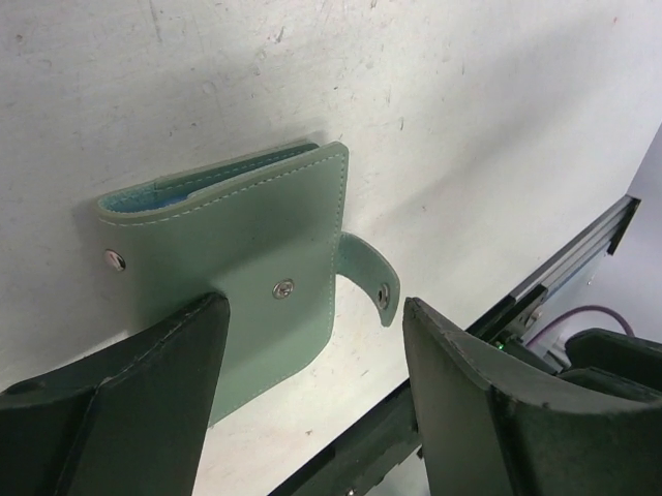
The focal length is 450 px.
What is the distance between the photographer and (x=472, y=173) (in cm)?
24.5

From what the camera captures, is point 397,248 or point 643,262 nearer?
point 397,248

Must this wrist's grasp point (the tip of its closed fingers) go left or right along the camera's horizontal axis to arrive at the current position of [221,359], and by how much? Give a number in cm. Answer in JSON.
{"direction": "left", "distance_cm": 3.0}

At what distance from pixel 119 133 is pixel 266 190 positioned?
41mm

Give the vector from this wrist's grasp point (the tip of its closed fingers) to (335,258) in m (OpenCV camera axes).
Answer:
(0.008, -0.014, 0.028)

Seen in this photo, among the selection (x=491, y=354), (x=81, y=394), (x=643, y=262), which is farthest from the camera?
(x=643, y=262)

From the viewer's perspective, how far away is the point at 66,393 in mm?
68

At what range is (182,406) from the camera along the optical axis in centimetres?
10.9

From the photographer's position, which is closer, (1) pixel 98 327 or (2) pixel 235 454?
(1) pixel 98 327

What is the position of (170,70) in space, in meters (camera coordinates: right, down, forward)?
(-0.040, -0.044, 0.111)

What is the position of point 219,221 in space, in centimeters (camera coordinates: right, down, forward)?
(-3.1, -0.7, 12.6)

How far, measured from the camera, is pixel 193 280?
131 mm

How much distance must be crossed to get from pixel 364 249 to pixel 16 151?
114 mm

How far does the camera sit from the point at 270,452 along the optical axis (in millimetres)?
257

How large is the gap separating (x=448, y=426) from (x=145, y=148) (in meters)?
0.10

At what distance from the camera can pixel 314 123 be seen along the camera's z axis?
152 millimetres

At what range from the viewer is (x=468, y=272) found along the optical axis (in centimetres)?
31.6

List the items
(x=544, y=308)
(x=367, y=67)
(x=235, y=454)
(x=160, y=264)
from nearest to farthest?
1. (x=160, y=264)
2. (x=367, y=67)
3. (x=235, y=454)
4. (x=544, y=308)

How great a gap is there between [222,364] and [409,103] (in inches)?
4.85

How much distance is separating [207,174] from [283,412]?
0.16 meters

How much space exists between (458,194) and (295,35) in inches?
5.73

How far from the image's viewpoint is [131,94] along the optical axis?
0.11 metres

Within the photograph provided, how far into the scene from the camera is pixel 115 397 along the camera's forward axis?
0.07 meters

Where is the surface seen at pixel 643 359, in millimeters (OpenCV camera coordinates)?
(98, 35, 139)

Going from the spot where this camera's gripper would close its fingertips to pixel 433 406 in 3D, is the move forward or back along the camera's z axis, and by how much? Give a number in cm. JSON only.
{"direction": "back", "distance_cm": 4.4}

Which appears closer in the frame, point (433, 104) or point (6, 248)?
point (6, 248)

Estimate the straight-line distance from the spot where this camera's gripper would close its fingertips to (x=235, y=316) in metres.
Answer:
0.03
